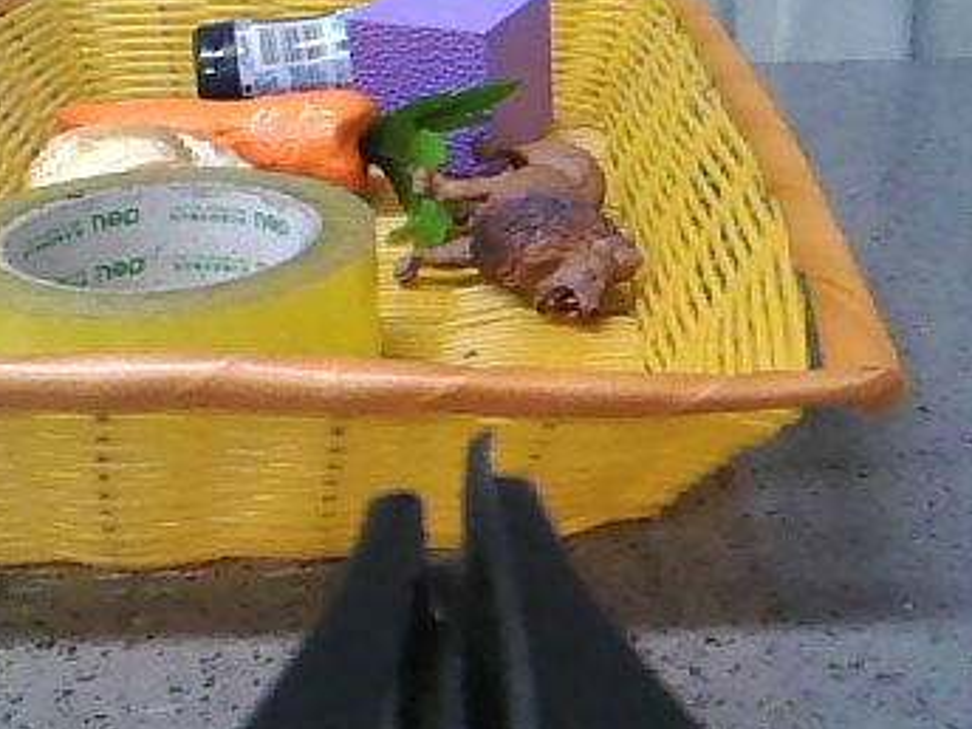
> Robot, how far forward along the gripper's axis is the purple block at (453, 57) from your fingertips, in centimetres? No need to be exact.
41 centimetres.
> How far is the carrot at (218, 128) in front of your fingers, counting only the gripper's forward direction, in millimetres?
400 millimetres.
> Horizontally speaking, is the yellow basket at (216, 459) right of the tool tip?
No.
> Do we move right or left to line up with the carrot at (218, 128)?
Left.
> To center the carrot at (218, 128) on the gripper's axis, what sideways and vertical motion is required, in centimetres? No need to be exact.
Left 8 centimetres, down 8 centimetres.
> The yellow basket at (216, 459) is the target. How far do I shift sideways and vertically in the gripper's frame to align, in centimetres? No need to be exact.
Left 5 centimetres, down 7 centimetres.
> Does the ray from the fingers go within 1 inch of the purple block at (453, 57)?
No.
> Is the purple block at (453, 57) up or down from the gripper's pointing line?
Down.
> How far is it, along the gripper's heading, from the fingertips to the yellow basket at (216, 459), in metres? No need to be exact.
0.15 metres.
